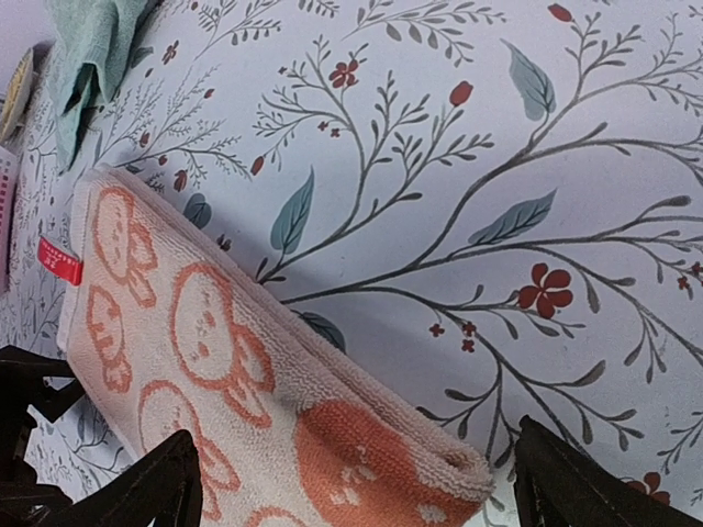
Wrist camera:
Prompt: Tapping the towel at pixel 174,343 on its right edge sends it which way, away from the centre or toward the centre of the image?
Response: away from the centre

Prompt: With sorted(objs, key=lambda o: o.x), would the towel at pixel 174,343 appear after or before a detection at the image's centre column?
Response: before

